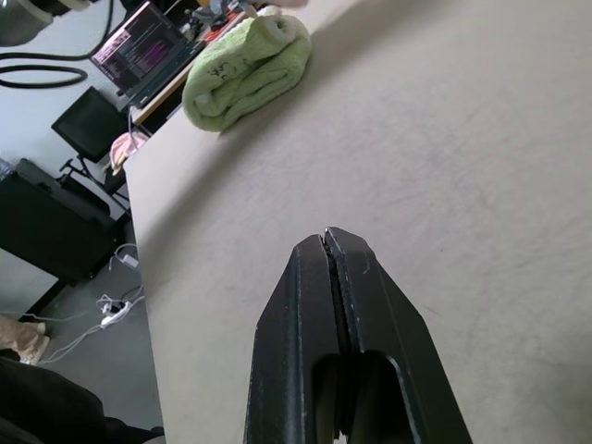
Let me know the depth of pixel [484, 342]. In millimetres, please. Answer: I'd estimate 123 mm.
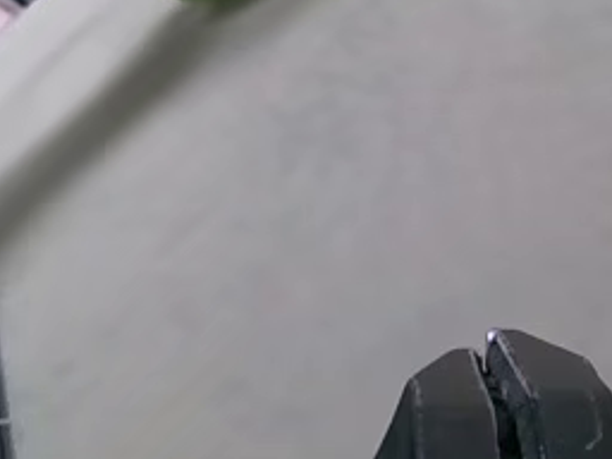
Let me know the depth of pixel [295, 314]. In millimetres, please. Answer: I'd estimate 245 mm.
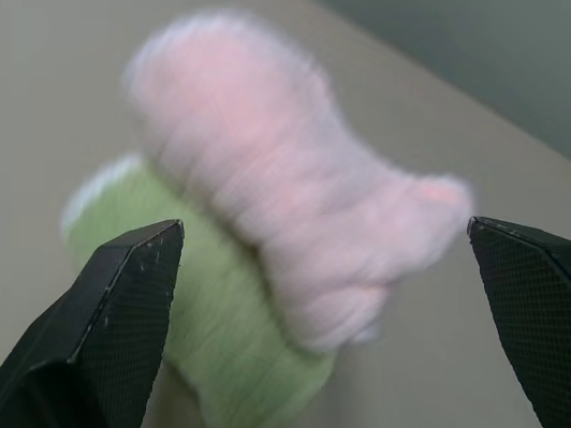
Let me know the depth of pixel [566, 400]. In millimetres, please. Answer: I'd estimate 71 mm.
